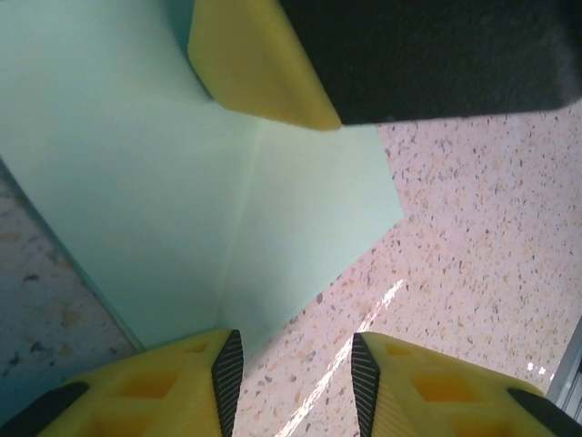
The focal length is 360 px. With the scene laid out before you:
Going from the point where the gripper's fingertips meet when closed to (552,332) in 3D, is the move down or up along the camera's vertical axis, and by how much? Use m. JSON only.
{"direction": "down", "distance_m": 0.041}

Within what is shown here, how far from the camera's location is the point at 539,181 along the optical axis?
0.200m

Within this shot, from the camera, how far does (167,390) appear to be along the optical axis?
0.220ft

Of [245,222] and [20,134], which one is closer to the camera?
[20,134]

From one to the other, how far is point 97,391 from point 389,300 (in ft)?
0.328

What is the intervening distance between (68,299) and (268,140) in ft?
0.197

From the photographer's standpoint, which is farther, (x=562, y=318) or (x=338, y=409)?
(x=562, y=318)

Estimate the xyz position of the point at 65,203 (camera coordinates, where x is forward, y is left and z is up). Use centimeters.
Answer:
(7.1, 4.6, 0.3)

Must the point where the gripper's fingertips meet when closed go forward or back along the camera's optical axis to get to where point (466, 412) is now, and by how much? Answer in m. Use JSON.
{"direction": "back", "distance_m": 0.038}

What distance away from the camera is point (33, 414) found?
54mm

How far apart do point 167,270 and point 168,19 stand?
0.189 feet

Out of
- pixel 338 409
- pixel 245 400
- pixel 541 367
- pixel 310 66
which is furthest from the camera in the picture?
pixel 541 367

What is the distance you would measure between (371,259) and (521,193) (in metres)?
0.118

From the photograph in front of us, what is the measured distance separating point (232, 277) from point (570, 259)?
252 mm

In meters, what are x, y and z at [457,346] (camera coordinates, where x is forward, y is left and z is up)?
(0.163, -0.077, -0.059)

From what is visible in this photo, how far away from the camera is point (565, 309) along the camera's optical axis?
0.787ft

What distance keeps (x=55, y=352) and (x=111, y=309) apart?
0.042 ft

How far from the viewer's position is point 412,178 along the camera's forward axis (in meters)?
0.133

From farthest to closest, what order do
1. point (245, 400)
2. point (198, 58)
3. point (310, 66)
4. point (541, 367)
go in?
1. point (541, 367)
2. point (245, 400)
3. point (198, 58)
4. point (310, 66)

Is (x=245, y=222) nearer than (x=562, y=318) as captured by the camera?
Yes

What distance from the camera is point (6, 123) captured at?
6.5 centimetres

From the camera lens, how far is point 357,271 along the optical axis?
0.121 m

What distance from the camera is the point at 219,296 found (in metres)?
0.092

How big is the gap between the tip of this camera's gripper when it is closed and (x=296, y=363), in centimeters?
1.8

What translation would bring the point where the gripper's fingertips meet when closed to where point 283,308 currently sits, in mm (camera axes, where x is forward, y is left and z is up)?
(11, 4, 8)

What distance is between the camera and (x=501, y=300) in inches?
7.25

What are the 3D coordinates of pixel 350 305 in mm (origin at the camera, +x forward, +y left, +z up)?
(120, -20, -30)
